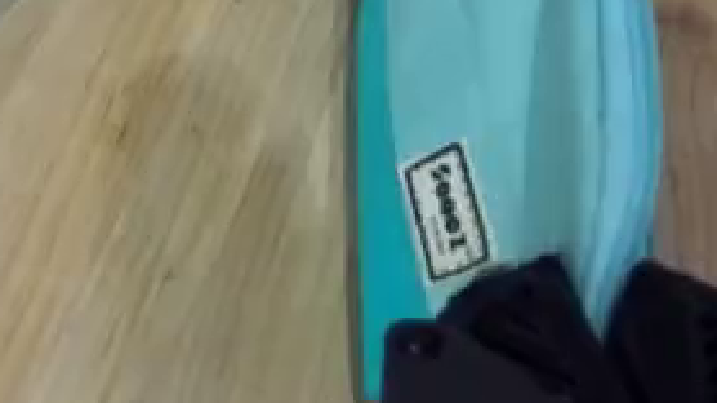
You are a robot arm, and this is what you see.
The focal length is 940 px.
camera depth of the bag at pixel (504, 47) (m):
0.21
depth at the surface at (586, 94) (m):
0.19
the surface at (416, 156) distance from lens (m):
0.22
the surface at (42, 130) compared to the surface at (651, 213), nearer:
surface at (651, 213)
